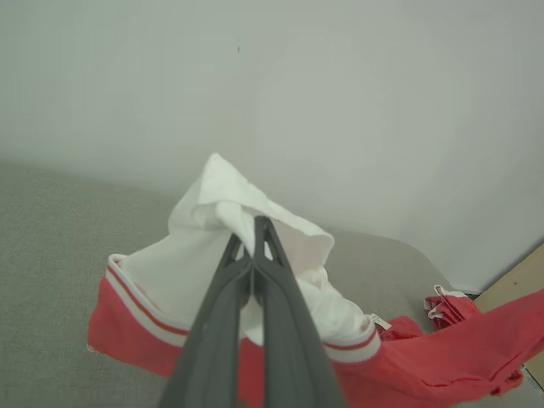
Depth estimate for the point at x=88, y=190, please. Use a full sentence. Looking through the camera, the point at x=88, y=190 is about 375 mm away.
i need the depth for the point at x=176, y=46
Use a full sentence. From the lens, the point at x=176, y=46 is about 449 mm away.
How far is the point at x=131, y=71 from where the picture was taken? Use a full sentence. From the viewpoint of this photo, the point at x=131, y=71 is 451 mm away.
The point at x=65, y=152 and the point at x=76, y=356: which is further from the camera? Use a full sentence. Between the point at x=65, y=152 and the point at x=76, y=356, the one lying at greater depth is the point at x=65, y=152.
